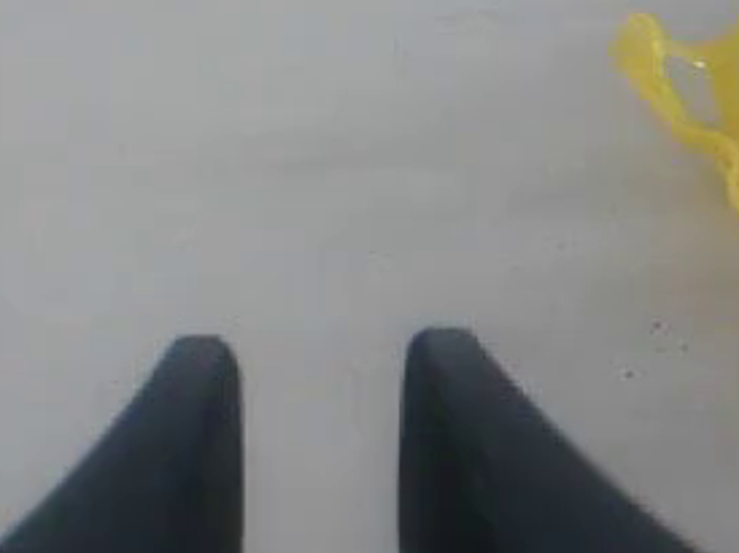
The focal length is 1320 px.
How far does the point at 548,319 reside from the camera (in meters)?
0.362

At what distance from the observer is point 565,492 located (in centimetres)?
9.0

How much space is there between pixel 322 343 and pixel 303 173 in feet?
0.250

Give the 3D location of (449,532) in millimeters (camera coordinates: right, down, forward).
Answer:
(6, 19, 102)

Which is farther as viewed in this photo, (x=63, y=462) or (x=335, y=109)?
(x=335, y=109)

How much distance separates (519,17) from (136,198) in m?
0.153

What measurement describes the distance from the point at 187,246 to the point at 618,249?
0.128 metres

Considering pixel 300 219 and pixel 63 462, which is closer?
pixel 63 462

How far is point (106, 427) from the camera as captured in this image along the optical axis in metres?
0.287

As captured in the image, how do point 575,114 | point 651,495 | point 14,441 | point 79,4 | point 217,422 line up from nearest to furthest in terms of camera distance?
point 217,422 → point 651,495 → point 14,441 → point 575,114 → point 79,4

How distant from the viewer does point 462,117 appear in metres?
0.432

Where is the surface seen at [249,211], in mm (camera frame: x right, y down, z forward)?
(-37, -20, 413)

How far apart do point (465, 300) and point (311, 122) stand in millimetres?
101

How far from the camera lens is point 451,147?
1.389ft

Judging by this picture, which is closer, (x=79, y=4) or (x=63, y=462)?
(x=63, y=462)

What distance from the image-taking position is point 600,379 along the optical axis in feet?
1.132

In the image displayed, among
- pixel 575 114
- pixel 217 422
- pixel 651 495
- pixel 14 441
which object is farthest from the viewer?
pixel 575 114

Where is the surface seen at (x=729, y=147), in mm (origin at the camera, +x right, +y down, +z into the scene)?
(103, -37, 382)

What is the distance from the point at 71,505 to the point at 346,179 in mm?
336

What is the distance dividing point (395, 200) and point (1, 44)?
19.1 cm

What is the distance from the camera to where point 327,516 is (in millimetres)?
327

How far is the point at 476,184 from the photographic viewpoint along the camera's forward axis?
408mm

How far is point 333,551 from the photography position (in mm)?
319
